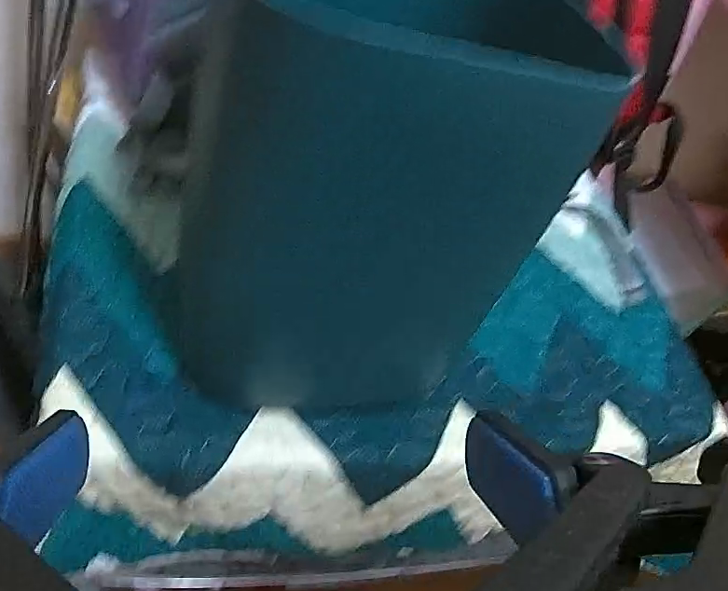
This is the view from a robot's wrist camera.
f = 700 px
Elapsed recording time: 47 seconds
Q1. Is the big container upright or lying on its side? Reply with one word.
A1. Upright

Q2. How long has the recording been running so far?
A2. 47 seconds

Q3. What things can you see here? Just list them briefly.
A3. Teal bin, zigzag-patterned fabric, gripper fingers, dark straps

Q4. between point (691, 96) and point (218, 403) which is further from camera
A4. I'd go with point (691, 96).

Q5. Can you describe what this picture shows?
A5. A dark teal bin stands in front of zigzag-patterned teal, blue and cream fabric, with blue-padded gripper fingers in the foreground and assorted clutter behind.

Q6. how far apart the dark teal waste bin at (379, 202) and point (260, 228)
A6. About 0.064 metres apart.

